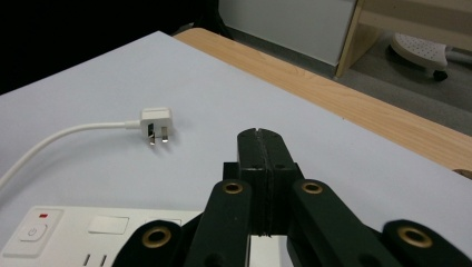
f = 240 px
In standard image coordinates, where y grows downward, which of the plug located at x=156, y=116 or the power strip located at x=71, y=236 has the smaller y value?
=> the plug
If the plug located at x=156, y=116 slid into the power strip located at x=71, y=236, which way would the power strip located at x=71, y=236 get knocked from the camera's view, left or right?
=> left
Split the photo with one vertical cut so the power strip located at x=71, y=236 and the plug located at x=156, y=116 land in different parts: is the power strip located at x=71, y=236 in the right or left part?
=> left
